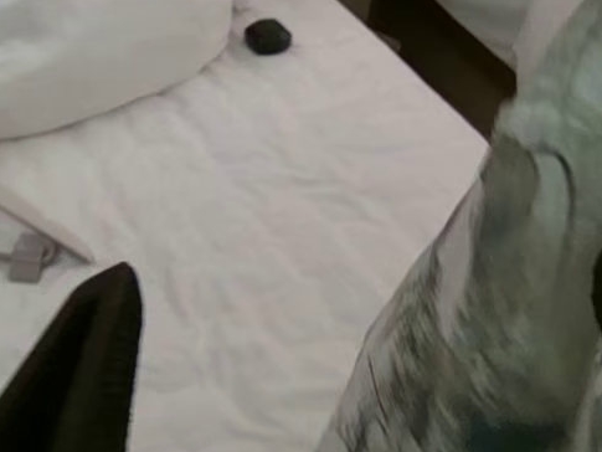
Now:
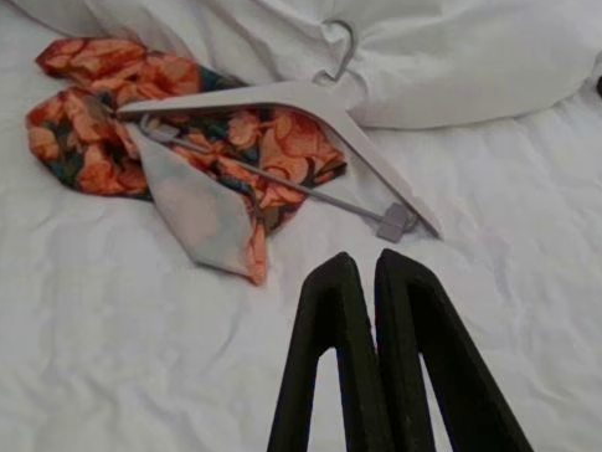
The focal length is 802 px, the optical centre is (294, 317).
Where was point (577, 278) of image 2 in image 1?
[261, 272]
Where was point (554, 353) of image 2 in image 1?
[250, 374]
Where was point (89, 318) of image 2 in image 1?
out of view
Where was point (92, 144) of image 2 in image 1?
out of view
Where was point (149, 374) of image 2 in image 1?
out of view
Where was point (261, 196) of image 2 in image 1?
out of view
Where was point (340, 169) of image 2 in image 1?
out of view
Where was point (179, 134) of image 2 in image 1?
out of view
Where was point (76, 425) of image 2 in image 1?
out of view
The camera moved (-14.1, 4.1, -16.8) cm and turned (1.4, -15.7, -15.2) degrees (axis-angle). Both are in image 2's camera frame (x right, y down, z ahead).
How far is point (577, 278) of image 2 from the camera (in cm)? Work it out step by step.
Match in image 1: (261, 272)
Lens distortion: small
With the camera's turn undone = (261, 272) rotated by (-1.4, 15.7, 15.2) degrees = (492, 313)
Disparity in x = 492 - 577 = -85 px
Pixels from centre = 492 - 294 = 198 px
Depth = (focal length * move right - pixels from centre * move ahead) / disparity = (802 * (-14.1) - 198 * (-16.8)) / (-85) = (-11308.2 - (-3326.4)) / (-85) = -7981.8 / (-85) = 93.9 cm
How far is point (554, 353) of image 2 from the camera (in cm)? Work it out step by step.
Match in image 1: (250, 374)
Lens distortion: small
With the camera's turn undone = (250, 374) rotated by (-1.4, 15.7, 15.2) degrees = (454, 411)
Disparity in x = 454 - 554 = -100 px
Pixels from centre = 454 - 294 = 160 px
Depth = (focal length * move right - pixels from centre * move ahead) / disparity = (802 * (-14.1) - 160 * (-16.8)) / (-100) = (-11308.2 - (-2688)) / (-100) = -8620.2 / (-100) = 86.2 cm
